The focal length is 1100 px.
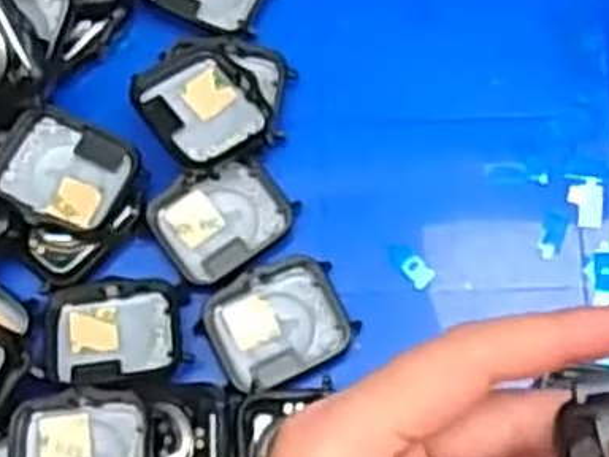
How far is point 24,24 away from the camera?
360 millimetres

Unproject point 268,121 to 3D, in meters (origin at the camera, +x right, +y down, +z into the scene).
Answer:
(-0.012, -0.036, 0.373)

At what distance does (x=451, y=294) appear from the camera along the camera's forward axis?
367 millimetres

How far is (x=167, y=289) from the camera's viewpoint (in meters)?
0.366

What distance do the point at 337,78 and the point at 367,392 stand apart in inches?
6.57

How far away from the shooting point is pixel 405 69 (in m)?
0.391

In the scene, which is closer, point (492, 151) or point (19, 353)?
point (19, 353)

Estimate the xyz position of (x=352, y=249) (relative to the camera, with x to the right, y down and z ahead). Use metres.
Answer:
(0.017, 0.007, 0.373)

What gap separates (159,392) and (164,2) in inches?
5.67

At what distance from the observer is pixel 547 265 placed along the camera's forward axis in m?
0.368

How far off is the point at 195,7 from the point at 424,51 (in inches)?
3.30

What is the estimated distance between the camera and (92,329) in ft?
1.197

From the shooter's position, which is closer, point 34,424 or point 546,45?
point 34,424

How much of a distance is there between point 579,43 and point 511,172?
0.174 feet

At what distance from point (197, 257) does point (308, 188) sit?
4.5cm

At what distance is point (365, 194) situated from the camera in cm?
38.1

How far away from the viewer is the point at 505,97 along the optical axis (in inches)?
15.21

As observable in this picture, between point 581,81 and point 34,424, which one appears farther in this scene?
point 581,81

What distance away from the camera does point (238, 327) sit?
36.4 cm

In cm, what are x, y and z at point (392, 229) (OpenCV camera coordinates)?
(3.0, 0.0, 37.6)

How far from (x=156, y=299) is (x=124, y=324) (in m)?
0.013
